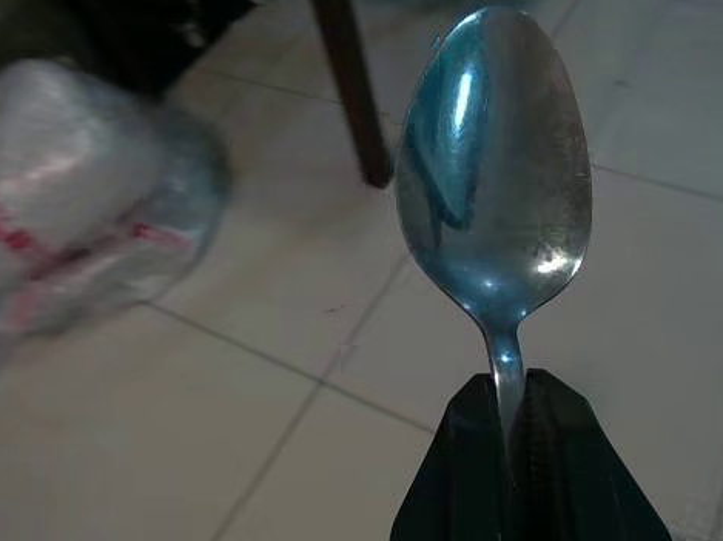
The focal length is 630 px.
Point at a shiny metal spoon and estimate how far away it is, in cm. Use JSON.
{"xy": [492, 174], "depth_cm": 12.3}
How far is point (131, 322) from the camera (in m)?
1.036
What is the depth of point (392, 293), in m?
0.992
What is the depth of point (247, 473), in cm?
87.4
